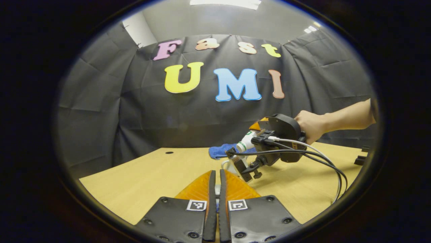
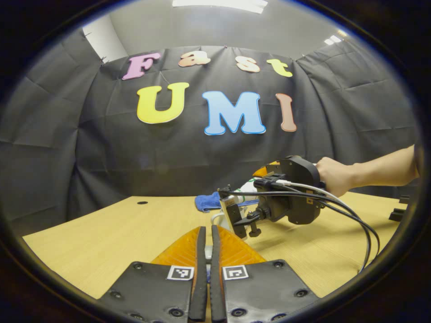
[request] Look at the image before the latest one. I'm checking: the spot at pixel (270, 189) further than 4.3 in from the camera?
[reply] yes
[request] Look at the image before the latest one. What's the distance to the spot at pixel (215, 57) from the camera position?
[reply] about 31 in
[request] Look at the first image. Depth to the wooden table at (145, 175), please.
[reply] about 13 in
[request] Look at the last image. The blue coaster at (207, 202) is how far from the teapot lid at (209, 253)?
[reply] about 21 in
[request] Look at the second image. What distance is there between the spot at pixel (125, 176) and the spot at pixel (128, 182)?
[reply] about 2 in
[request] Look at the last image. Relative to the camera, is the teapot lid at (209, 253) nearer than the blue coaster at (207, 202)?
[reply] yes
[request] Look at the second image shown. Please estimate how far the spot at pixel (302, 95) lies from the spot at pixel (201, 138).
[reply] about 35 in
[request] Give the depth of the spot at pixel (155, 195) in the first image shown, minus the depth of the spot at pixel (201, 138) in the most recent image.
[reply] -23 in
